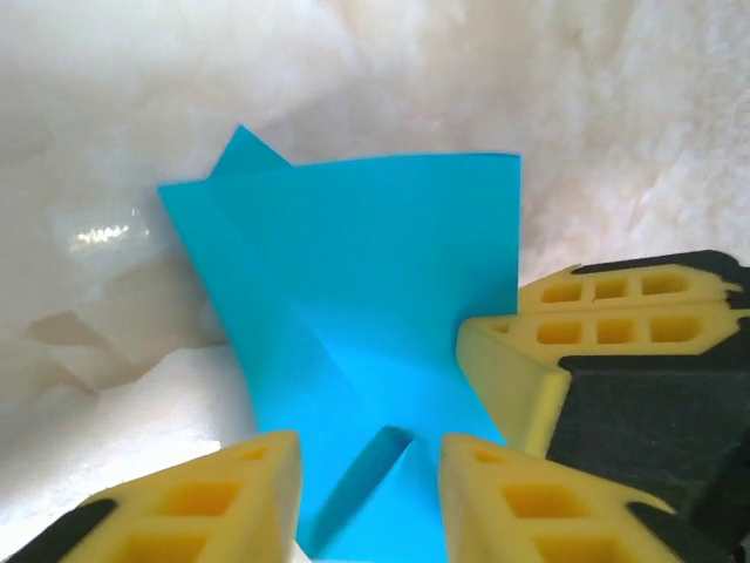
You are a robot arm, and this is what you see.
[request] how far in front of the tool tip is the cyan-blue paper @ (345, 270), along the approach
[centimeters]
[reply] 4.4 centimeters.
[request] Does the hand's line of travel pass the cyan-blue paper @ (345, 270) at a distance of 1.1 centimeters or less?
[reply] No.
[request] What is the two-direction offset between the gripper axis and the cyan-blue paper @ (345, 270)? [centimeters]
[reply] 0.7 centimeters to the left, 2.1 centimeters up.
